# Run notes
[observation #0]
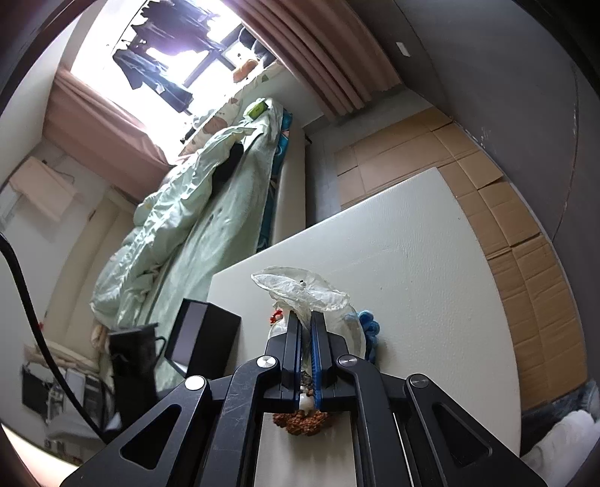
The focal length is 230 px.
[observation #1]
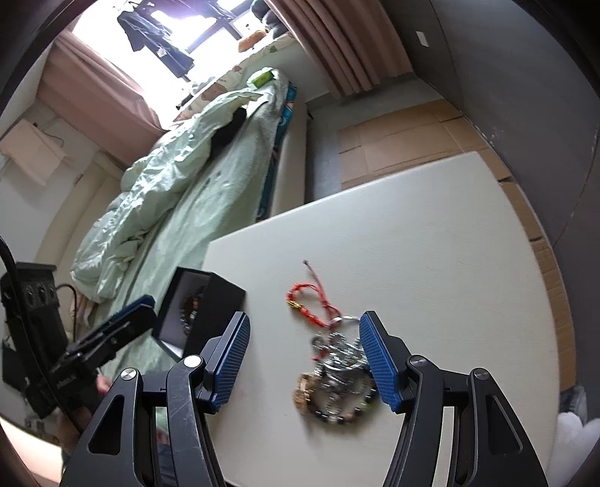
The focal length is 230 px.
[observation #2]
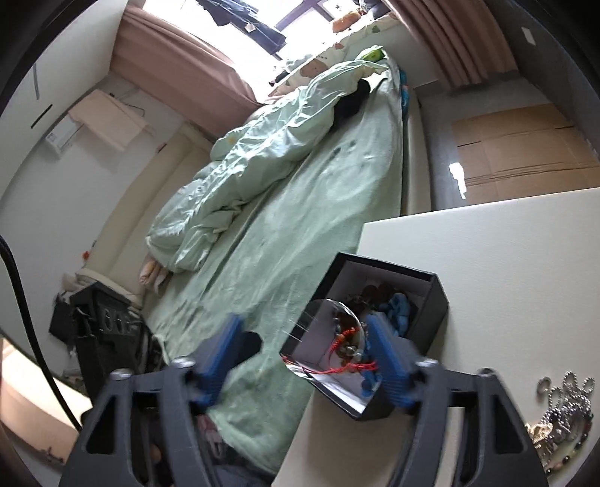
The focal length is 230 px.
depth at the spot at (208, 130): 1939 mm
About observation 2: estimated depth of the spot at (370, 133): 455 mm
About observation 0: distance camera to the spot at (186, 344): 341 mm
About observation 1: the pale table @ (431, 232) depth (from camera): 191 mm
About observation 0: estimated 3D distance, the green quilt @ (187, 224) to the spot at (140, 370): 701 mm
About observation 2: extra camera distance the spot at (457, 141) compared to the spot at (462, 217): 597 mm
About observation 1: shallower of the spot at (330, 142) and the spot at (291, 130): the spot at (291, 130)
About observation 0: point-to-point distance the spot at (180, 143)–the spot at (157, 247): 1910 mm
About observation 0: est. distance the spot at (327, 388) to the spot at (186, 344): 357 mm
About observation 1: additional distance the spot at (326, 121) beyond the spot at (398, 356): 1227 mm
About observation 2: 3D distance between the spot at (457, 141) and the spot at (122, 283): 2495 mm
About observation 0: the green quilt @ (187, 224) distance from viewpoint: 738 mm
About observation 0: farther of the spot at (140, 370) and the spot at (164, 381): the spot at (164, 381)
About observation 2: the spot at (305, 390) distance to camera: 228 mm
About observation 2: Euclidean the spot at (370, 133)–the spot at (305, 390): 510 mm
